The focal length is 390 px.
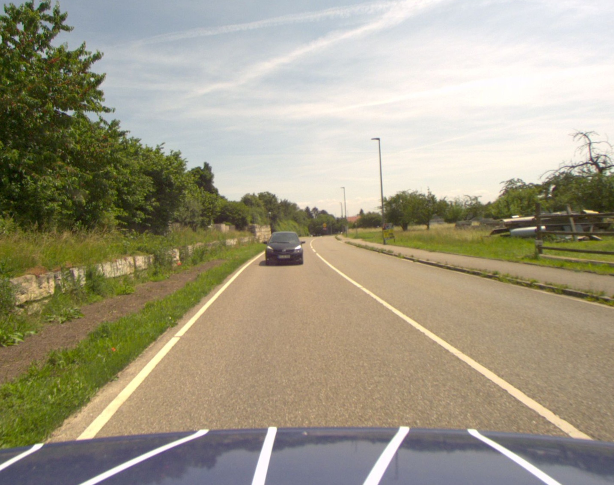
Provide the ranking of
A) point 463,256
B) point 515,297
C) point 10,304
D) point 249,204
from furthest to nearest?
point 249,204, point 463,256, point 515,297, point 10,304

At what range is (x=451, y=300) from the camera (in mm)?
8742

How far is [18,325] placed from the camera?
21.4ft

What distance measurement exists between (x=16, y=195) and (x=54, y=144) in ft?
9.69

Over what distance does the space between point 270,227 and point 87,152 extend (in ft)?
160

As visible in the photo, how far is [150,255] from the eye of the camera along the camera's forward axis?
14.3 meters

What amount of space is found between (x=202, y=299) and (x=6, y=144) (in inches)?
276

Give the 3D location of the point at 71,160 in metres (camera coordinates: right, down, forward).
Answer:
(-8.25, -2.86, 12.85)

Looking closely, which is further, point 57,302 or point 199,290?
point 199,290

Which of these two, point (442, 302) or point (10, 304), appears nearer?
point (10, 304)

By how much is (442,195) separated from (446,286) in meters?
50.5

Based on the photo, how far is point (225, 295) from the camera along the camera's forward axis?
9908mm

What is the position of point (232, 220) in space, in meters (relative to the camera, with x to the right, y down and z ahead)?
(-9.50, -2.80, 48.31)

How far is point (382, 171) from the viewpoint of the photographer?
99.0 ft

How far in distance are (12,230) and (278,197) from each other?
69044 millimetres

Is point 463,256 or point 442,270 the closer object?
point 442,270

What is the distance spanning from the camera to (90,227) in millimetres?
12886

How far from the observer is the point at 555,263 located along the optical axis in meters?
12.2

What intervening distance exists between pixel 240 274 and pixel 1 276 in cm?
875

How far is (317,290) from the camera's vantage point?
422 inches

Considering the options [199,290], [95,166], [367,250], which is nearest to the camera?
[199,290]

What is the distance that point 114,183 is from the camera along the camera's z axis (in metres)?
13.6

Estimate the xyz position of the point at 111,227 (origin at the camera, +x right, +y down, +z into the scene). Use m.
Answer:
(-7.40, -0.58, 14.08)
